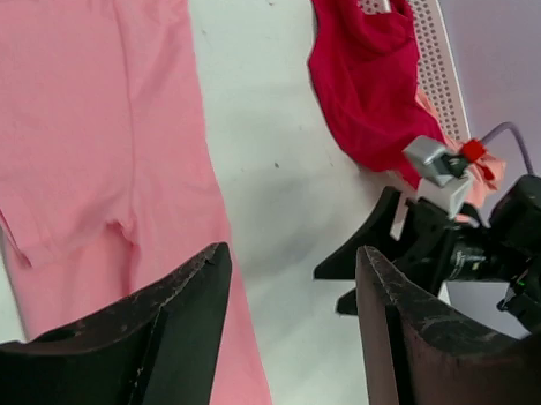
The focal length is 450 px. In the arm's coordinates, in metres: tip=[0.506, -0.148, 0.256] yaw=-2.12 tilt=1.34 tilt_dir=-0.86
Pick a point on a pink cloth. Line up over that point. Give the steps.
Pink cloth: pixel (76, 130)
Where the gripper would land: (4, 295)
Error right in the image ≈ 0.025 m
Error up in the image ≈ 0.127 m
Image right, in the arm's axes = (cos(yaw), sin(yaw)) = (cos(-2.12), sin(-2.12)) = (-0.522, -0.853)
Image up, in the arm's axes = (-sin(yaw), cos(yaw)) = (0.853, -0.522)
Move = error right × image right + error up × image up = 0.025 × (-0.522, -0.853) + 0.127 × (0.853, -0.522) = (0.095, -0.088) m
Goal = tip + move = (0.506, -0.148) + (0.095, -0.088) = (0.601, -0.236) m
Length of the move = √(0.095² + (-0.088)²) = 0.129 m
Lined up to begin with (within 0.02 m)? 0.129 ≥ 0.02, so no
